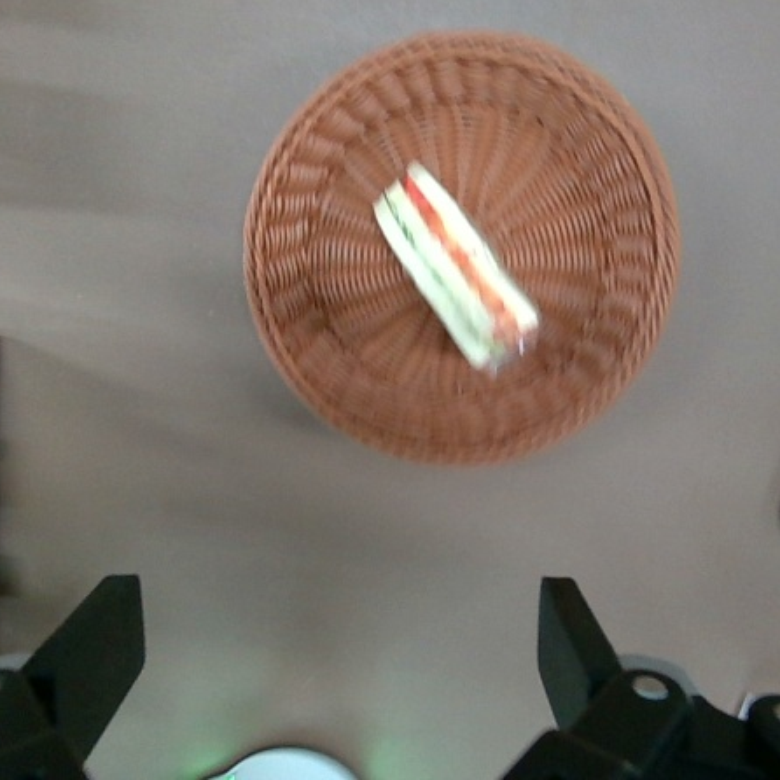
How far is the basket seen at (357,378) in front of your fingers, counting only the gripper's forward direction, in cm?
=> The remaining forward travel before the fingers are even with the basket seen at (357,378) is 35.8 cm.
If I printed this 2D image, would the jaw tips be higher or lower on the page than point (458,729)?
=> The jaw tips are higher in the 2D image.
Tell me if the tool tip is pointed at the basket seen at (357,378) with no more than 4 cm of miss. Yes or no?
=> Yes
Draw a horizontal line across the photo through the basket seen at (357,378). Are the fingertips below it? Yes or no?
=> Yes.
